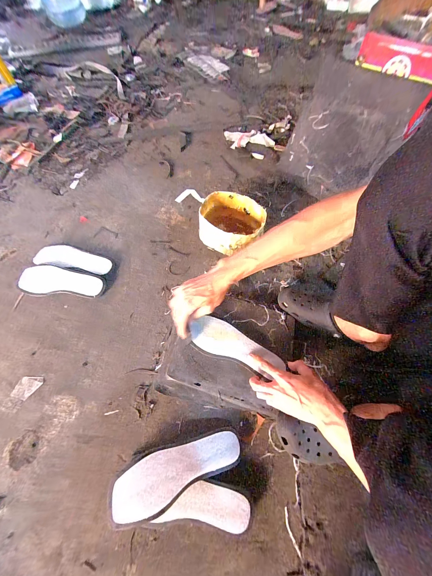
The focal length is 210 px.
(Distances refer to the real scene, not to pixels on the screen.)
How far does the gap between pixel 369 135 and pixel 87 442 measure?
115.5 cm

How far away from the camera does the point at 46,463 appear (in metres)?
0.457

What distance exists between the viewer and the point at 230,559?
15.66 inches

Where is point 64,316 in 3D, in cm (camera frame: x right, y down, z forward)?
(-41.9, 7.9, 59.2)

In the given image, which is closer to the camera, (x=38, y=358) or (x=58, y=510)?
(x=58, y=510)

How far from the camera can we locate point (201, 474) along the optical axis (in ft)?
1.350

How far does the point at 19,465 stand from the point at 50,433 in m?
0.073

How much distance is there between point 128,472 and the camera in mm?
407

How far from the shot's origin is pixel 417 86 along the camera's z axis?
1.966 feet

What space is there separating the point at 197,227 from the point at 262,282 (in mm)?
290

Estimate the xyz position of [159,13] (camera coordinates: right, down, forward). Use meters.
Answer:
(-0.361, -1.755, 1.370)

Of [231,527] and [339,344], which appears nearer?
[231,527]

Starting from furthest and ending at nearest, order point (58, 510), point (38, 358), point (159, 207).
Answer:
point (159, 207), point (38, 358), point (58, 510)

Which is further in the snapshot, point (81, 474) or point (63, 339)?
point (63, 339)

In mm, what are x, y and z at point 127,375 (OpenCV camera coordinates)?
(-219, 216, 529)

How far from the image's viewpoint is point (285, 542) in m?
0.401

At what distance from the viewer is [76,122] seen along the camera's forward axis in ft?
3.053

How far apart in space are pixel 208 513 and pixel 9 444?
0.449 metres

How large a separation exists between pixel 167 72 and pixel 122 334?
1.482m

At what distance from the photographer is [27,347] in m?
0.557

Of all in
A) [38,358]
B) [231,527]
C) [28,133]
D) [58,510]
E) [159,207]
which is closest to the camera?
[231,527]

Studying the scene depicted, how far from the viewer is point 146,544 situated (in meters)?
0.404

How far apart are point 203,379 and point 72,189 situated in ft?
2.770
